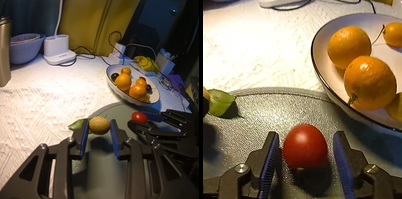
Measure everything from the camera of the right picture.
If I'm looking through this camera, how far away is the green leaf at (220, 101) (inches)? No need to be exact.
6 inches
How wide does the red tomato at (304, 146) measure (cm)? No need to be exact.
3 centimeters
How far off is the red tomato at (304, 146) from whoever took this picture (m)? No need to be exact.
0.10 meters
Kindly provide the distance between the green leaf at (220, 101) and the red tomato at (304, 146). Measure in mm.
94 millimeters
